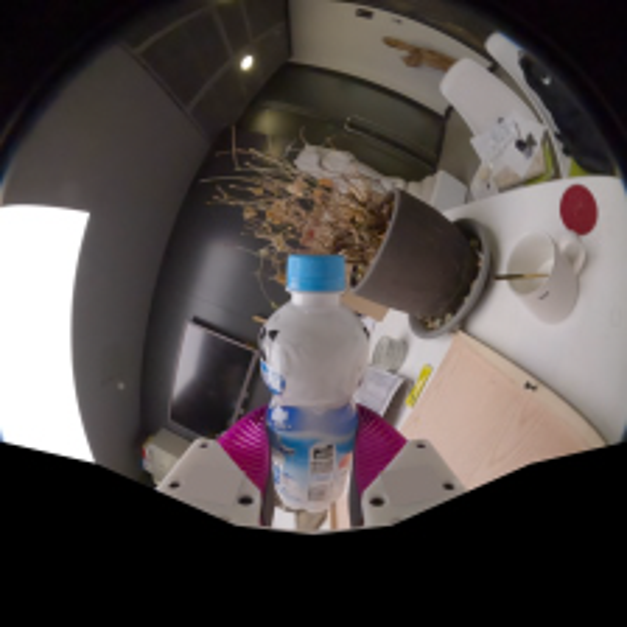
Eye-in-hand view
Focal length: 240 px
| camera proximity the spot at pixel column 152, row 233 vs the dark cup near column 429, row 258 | the dark cup near column 429, row 258 |
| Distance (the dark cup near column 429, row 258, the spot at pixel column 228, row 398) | 9.2 feet |
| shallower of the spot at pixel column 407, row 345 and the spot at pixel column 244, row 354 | the spot at pixel column 407, row 345 |
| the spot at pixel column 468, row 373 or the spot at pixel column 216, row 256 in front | the spot at pixel column 468, row 373 |
